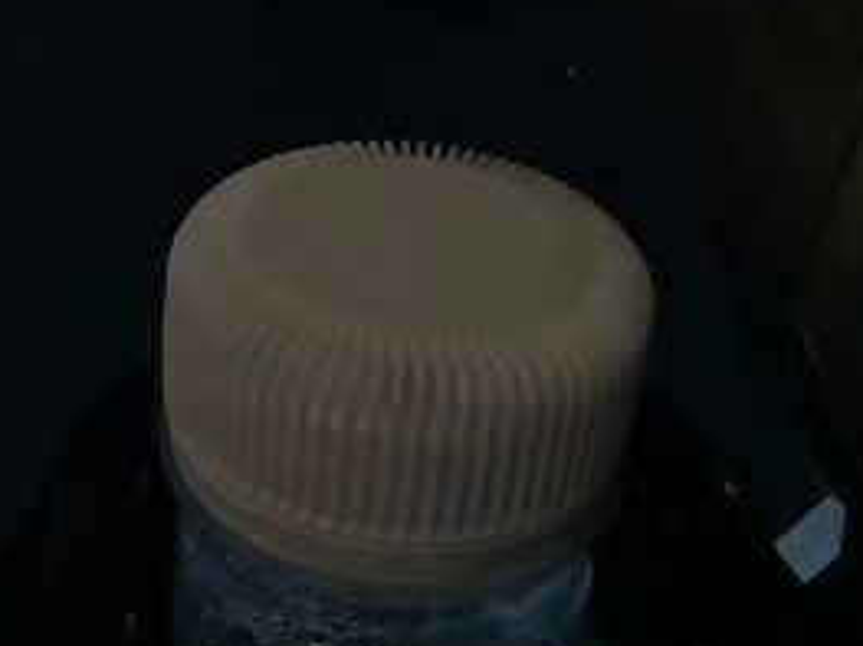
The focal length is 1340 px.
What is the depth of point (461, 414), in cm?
6.9
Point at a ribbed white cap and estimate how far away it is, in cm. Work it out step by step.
Location: (405, 329)
Opposite edges: (166, 338), (635, 394)
Apparent size = sqrt((635 - 166)^2 + (394 - 338)^2) = 472 px
Actual size: about 2.6 cm
Distance from the camera = focal length * actual size / apparent size = 1340 * 2.6 / 472 = 7.4 cm
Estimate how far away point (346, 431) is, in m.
0.07
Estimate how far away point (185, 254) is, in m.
0.08
